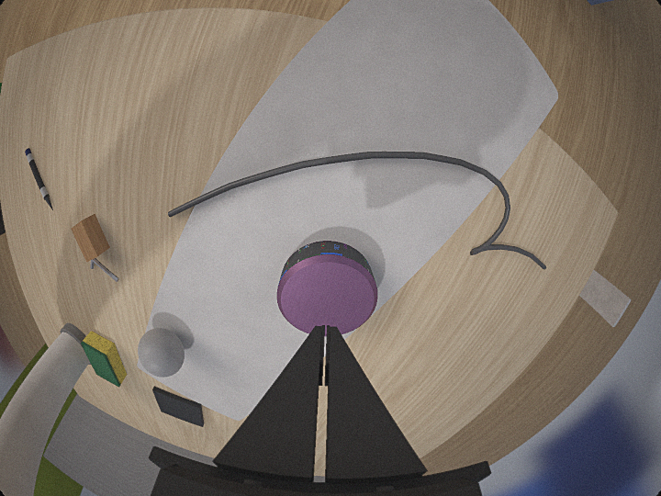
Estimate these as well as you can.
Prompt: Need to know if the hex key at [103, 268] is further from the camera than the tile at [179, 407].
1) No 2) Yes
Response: 1

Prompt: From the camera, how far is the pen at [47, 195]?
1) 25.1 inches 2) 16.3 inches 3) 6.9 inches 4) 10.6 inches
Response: 3

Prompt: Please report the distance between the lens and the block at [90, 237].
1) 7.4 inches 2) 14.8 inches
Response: 1

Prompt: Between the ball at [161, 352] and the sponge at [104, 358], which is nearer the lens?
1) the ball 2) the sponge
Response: 1

